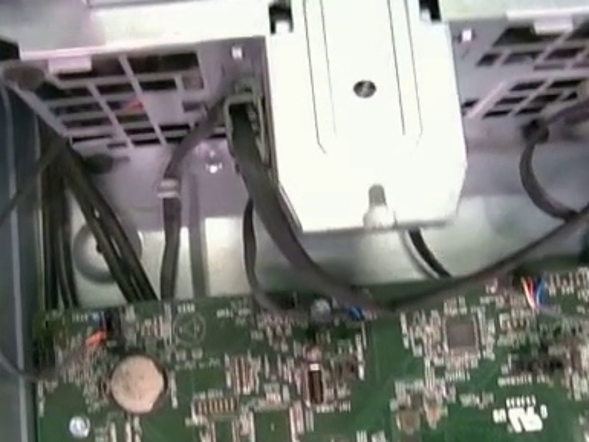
[INFO] farther item, the spot at pixel x=87, y=406 vs the spot at pixel x=317, y=11: The spot at pixel x=87, y=406
[INFO] depth order the spot at pixel x=20, y=139 vs the spot at pixel x=381, y=221 - farther: The spot at pixel x=20, y=139
[INFO] the spot at pixel x=159, y=91 camera range: 191 millimeters
[INFO] depth to the spot at pixel x=517, y=422: 227 millimeters
[INFO] the spot at pixel x=537, y=231 depth: 255 millimeters
[INFO] the spot at pixel x=537, y=231 ↔ the spot at pixel x=20, y=139 distance: 209 millimeters
